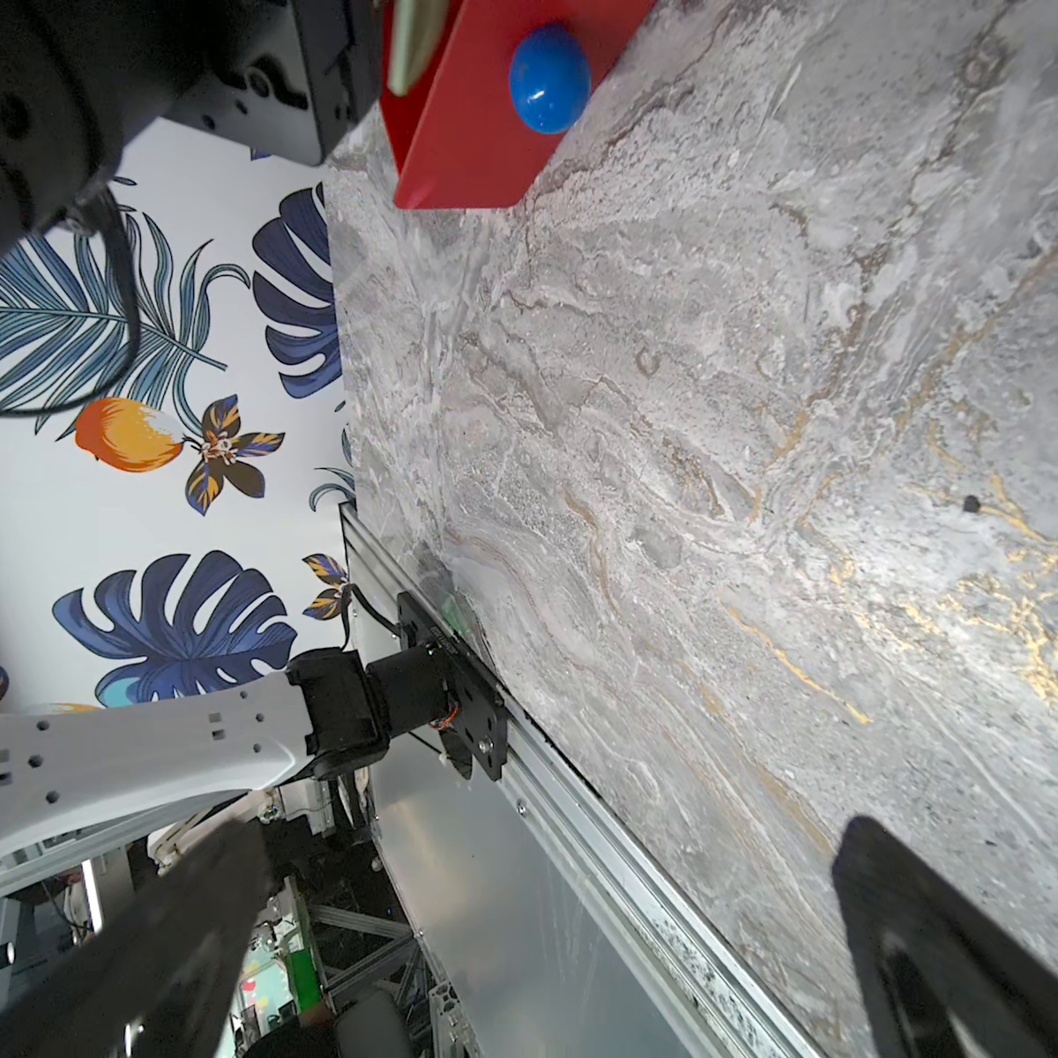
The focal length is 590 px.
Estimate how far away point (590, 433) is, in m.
0.301
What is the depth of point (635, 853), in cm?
33.8
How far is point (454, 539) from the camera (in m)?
0.473
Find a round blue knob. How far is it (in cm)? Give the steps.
Position in the image: (552, 68)
Endpoints: (510, 79), (591, 79)
Span in the image = 591 - 510 = 81 px
Actual span ~ 3.0 cm
Distance = focal length * actual span / span in the image = 590 * 3.0 / 81 = 21.9 cm
